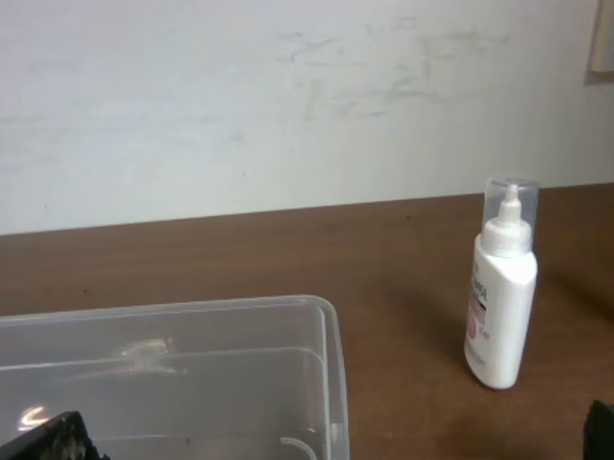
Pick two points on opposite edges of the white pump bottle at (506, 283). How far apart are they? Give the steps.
True size ~ 3.8 cm
Edges: (470, 280), (536, 287)
Apparent size = sqrt((536 - 470)**2 + (287 - 280)**2) = 66 px
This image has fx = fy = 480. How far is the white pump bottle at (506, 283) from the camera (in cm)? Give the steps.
Depth = focal length * true size / apparent size = 480 * 3.8 / 66 = 27.6 cm
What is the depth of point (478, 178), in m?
0.62
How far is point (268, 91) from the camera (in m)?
0.56
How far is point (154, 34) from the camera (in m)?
0.52
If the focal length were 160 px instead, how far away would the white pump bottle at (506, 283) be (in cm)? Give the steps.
Depth = focal length * true size / apparent size = 160 * 3.8 / 66 = 9.2 cm
